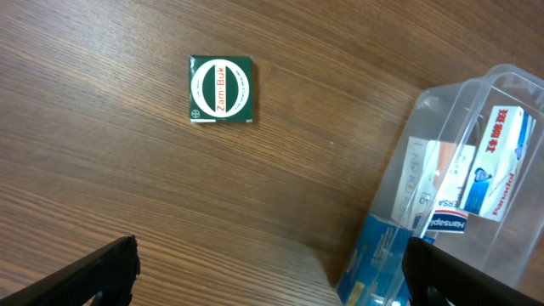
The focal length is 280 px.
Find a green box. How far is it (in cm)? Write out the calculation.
Location: (219, 84)
Edges: (221, 56), (221, 121)
Span in pixels = 121 − 56 = 65 px
True span ≈ 6.5 cm
Depth = focal length × true span / span in pixels = 280 × 6.5 / 65 = 28.0 cm
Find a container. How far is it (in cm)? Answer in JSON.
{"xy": [448, 118], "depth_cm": 27.3}
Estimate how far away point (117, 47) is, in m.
0.281
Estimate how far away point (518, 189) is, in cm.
30.4
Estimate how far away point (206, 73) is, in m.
0.274
